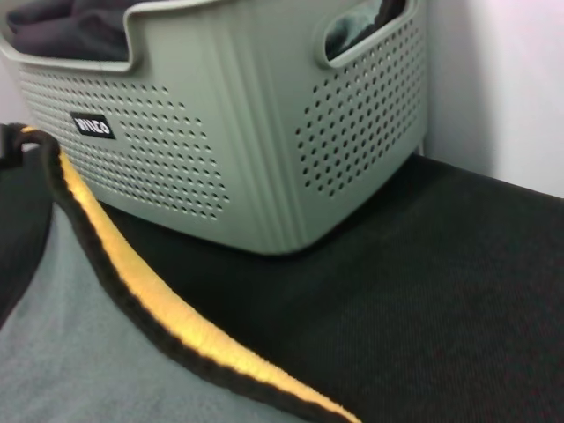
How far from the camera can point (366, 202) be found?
0.410 m

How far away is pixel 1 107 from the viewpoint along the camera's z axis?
2.087 ft

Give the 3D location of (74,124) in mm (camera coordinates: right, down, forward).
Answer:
(-172, -71, 433)

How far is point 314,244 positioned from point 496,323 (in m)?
0.135

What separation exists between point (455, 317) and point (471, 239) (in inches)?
2.88

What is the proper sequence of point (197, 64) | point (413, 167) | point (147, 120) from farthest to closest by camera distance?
point (413, 167) > point (147, 120) > point (197, 64)

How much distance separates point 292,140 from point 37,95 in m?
0.249

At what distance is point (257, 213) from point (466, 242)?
0.137m

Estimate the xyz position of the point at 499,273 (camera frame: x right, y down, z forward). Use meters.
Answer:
(0.125, 0.036, 0.319)

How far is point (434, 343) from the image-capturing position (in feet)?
0.934

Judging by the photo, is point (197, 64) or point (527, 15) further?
point (527, 15)

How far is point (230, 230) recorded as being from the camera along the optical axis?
381 mm

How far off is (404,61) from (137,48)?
19.1 cm

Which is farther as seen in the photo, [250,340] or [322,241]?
[322,241]

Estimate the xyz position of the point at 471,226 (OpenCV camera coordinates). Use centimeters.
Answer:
(12.4, 0.9, 36.3)

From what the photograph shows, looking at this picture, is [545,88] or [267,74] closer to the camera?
[267,74]

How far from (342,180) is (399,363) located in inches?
5.49

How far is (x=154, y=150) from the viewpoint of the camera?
37.6cm

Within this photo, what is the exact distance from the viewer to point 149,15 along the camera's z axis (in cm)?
29.4

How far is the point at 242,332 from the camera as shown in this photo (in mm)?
323

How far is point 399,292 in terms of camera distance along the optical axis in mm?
322

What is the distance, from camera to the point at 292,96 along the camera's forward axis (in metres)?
0.316

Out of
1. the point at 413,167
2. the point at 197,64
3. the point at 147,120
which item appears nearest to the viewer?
the point at 197,64
